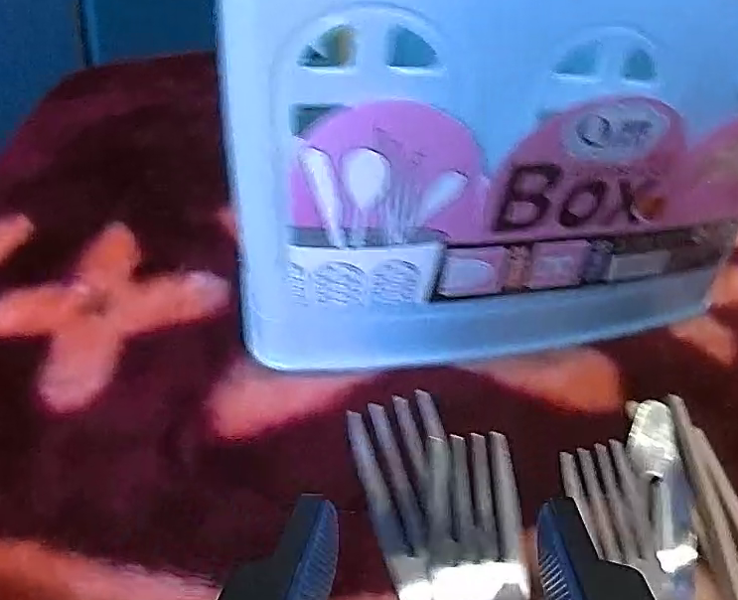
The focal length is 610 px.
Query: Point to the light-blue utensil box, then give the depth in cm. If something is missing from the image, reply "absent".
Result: (496, 121), 15 cm
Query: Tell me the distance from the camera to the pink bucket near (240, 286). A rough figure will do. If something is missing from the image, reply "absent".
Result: absent
